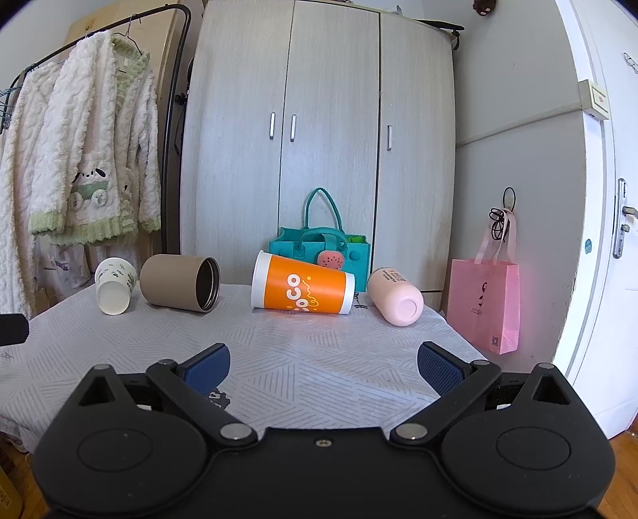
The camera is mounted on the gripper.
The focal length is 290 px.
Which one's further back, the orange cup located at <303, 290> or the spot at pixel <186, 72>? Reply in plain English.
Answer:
The farther one is the spot at pixel <186, 72>.
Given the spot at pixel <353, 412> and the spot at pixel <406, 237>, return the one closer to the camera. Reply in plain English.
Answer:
The spot at pixel <353, 412>, it seems.
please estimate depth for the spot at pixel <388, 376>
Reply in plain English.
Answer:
The spot at pixel <388, 376> sits about 27.2 centimeters away.
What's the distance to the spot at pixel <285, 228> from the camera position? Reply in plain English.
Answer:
The depth is 97.1 centimeters.
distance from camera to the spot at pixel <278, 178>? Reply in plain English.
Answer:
It's 97.3 centimeters away.
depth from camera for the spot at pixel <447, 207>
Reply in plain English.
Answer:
112.0 centimeters, roughly.
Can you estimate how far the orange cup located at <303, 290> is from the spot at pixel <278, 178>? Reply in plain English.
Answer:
Best guess: 69.8 centimeters.
